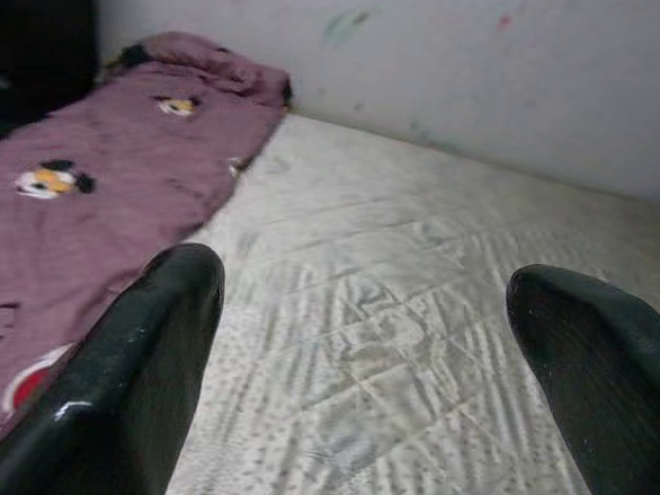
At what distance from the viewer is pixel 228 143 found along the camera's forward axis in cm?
104.0

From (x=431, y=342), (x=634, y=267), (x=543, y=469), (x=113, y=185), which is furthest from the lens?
(x=634, y=267)

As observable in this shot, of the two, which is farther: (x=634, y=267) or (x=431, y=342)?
(x=634, y=267)

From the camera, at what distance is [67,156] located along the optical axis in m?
0.866

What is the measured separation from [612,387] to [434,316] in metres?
0.688

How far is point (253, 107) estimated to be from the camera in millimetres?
1248

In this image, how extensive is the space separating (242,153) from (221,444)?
2.249 feet

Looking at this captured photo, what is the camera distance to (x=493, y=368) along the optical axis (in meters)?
0.664

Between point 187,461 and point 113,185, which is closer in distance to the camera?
point 187,461

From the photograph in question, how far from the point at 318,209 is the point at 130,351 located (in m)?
0.884

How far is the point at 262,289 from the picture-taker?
2.299 feet

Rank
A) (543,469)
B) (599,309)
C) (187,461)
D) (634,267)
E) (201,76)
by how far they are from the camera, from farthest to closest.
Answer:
1. (201,76)
2. (634,267)
3. (543,469)
4. (187,461)
5. (599,309)

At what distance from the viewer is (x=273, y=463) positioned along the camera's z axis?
47.8 centimetres

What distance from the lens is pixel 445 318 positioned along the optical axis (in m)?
0.737

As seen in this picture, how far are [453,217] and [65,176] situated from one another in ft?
2.583

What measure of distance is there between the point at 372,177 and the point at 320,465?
76.8 cm

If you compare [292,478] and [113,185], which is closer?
[292,478]

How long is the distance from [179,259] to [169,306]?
0.019 metres

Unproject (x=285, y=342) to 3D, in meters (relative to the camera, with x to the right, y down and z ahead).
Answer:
(-0.061, 0.129, 0.623)

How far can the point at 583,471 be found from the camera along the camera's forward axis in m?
0.075

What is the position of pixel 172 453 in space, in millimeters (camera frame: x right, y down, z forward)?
(-27, 35, 77)

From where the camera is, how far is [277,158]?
3.612 ft

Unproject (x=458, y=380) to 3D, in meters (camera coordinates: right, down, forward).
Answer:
(0.179, 0.185, 0.631)
